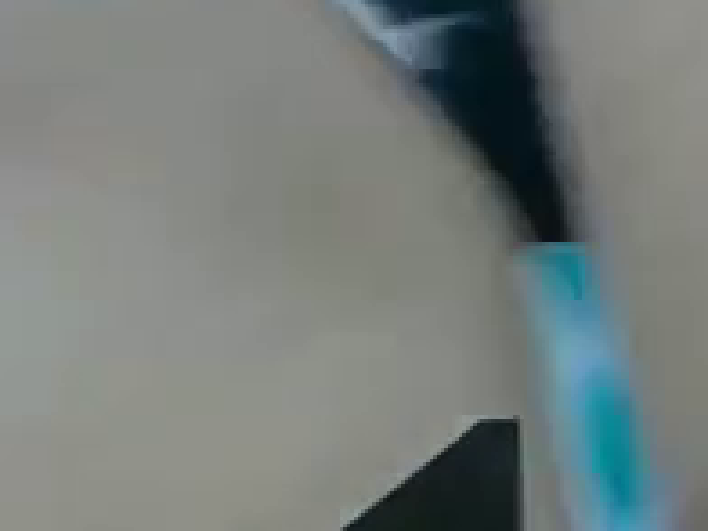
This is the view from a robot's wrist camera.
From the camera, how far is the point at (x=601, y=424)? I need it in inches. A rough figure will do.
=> About 5 inches
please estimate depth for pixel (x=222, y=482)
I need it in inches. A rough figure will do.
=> About 5 inches
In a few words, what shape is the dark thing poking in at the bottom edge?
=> Angular, with a slanted left side
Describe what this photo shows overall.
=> This is a very blurry view of a plain, light greyish-beige background. A long object on the right side has a dark upper part with a pale streak and a light blue and teal lower part. A dark, angular shape, probably part of the gripper, pokes in from the bottom edge.
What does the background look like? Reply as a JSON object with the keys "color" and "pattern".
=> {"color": "greyish beige", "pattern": "plain"}
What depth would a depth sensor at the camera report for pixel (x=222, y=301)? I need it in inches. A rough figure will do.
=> About 5 inches
